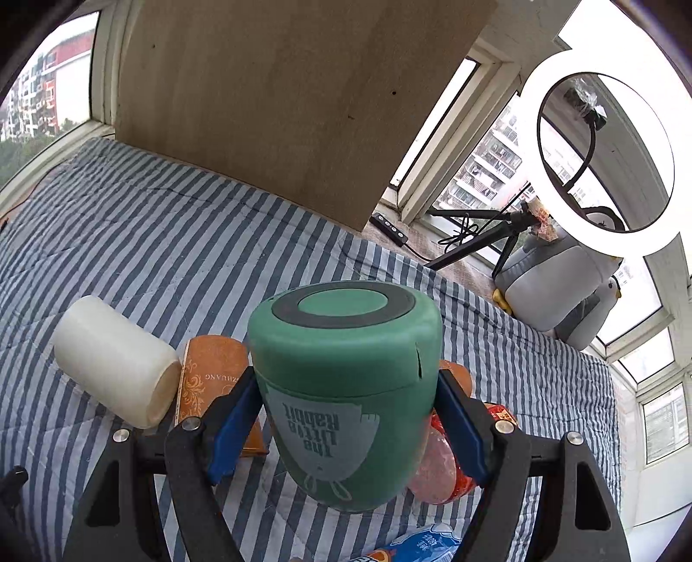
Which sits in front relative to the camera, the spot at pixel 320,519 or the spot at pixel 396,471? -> I'd say the spot at pixel 396,471.
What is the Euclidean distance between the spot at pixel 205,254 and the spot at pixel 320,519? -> I'd say 290 mm.
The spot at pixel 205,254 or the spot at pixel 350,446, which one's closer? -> The spot at pixel 350,446 sits closer.
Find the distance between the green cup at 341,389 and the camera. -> I'd estimate 75 mm.
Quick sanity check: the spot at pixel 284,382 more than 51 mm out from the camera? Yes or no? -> yes
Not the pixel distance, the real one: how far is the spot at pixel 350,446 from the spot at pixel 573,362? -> They're about 583 mm apart.
